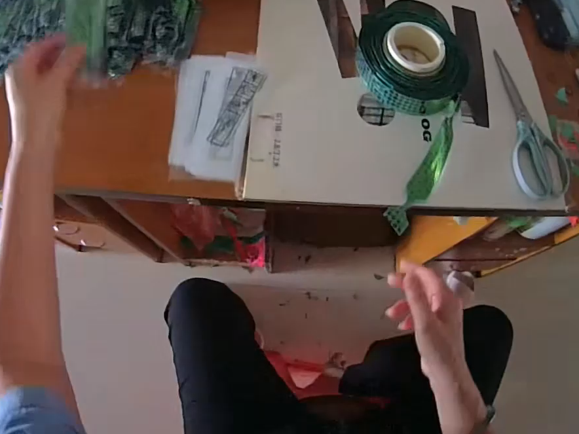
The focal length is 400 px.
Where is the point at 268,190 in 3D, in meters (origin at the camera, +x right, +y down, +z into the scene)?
(-0.022, -0.028, 0.422)

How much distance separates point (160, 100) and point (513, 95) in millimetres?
463

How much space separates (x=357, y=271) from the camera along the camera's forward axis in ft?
3.90

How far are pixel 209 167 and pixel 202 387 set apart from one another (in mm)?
334

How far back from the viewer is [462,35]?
1.611ft

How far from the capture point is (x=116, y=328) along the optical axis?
97.1 cm

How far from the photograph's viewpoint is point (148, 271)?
44.61 inches

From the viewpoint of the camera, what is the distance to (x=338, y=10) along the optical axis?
49.9 cm

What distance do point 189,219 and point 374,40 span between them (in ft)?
1.96

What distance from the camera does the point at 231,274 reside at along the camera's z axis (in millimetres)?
1141

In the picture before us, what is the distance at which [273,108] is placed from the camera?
0.45 metres

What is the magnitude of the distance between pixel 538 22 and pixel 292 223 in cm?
81.8

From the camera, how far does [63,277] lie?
94.4 centimetres

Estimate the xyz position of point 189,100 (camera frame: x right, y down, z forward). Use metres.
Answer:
(-0.117, -0.138, 0.452)

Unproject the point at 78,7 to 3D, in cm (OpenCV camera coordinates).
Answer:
(-22.1, -22.3, 34.3)

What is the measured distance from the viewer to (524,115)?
0.45 metres
